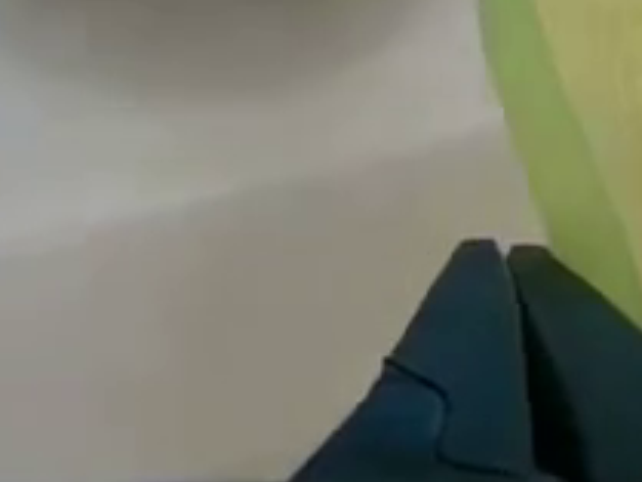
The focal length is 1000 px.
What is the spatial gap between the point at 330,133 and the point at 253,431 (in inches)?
2.15

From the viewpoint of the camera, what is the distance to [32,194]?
0.167 metres

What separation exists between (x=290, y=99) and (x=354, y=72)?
0.55 inches

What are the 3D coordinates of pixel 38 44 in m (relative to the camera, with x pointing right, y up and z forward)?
(-0.050, 0.035, 0.182)

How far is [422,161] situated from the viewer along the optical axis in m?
0.176

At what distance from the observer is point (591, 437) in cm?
6.7

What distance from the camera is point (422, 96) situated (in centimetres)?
18.3

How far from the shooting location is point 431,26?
0.626 ft

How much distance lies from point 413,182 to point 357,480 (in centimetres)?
11.6

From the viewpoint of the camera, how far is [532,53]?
0.604 ft

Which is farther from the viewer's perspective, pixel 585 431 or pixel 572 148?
pixel 572 148

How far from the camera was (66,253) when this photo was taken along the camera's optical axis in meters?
0.163

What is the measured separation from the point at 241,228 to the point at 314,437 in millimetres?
37

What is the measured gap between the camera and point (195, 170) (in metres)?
0.172

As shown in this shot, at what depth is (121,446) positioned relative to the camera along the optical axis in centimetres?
14.9

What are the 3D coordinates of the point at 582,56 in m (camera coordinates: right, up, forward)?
(0.050, 0.035, 0.182)

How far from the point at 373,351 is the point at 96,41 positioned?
0.250ft

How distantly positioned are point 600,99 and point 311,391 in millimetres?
75

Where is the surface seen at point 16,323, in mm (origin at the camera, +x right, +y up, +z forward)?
(-45, -12, 157)
